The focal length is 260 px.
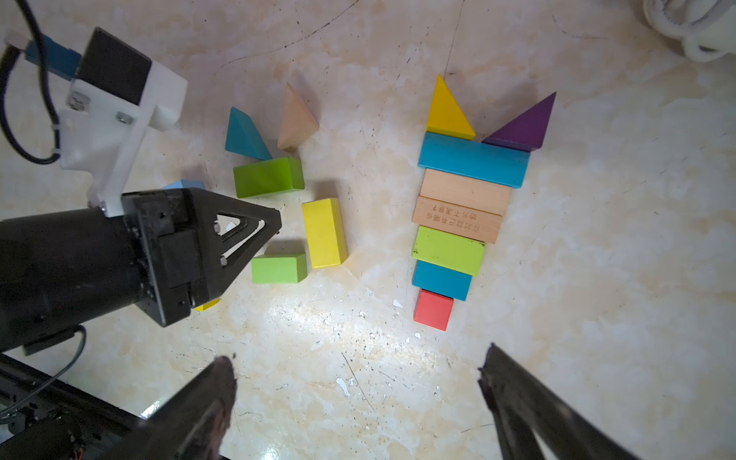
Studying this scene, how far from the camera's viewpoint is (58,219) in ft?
0.423

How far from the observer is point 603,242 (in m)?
0.227

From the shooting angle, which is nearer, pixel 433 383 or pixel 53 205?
pixel 433 383

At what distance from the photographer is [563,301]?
23.6 centimetres

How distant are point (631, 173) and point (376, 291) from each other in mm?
245

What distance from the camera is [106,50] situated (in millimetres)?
138

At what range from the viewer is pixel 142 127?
0.501 feet

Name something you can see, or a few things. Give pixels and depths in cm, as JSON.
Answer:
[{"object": "light green bar", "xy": [448, 250], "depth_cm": 23.7}, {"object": "purple wedge", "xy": [525, 126], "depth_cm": 20.8}, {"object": "blue block", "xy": [441, 280], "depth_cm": 24.1}, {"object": "blue bar", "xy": [474, 160], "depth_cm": 22.8}, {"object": "red cube", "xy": [432, 310], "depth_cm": 24.3}, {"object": "yellow wedge", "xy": [448, 114], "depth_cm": 21.7}]

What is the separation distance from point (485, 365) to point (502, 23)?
0.881ft

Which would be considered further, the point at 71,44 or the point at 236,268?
the point at 71,44

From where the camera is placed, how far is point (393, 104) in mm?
254

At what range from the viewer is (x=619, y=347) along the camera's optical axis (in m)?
0.229

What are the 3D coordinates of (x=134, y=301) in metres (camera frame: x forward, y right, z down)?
(0.154, -0.134, 0.044)

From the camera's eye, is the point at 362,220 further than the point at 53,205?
No

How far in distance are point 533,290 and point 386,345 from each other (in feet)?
0.492

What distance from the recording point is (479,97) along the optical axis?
239mm

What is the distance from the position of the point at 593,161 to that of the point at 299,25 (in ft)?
0.996

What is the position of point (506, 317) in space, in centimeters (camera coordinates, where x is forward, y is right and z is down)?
(24.5, 14.1, 8.4)
